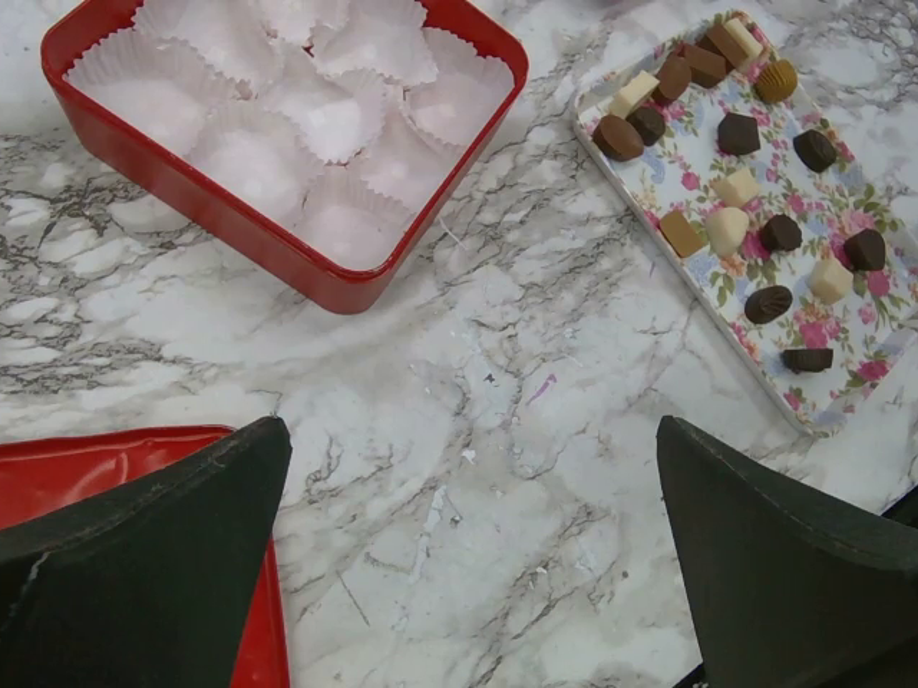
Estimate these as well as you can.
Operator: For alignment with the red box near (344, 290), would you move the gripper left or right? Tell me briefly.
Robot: Easy: left.
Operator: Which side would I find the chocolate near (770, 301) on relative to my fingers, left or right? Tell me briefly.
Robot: right
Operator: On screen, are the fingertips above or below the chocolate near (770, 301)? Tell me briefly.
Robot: In the 2D image, the fingertips are below the chocolate near (770, 301).
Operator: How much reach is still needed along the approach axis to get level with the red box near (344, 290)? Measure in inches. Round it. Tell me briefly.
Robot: Around 6 inches to go.
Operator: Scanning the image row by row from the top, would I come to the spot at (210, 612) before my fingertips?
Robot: No.
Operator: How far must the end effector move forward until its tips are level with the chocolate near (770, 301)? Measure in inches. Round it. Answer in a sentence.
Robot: That'd be 9 inches.
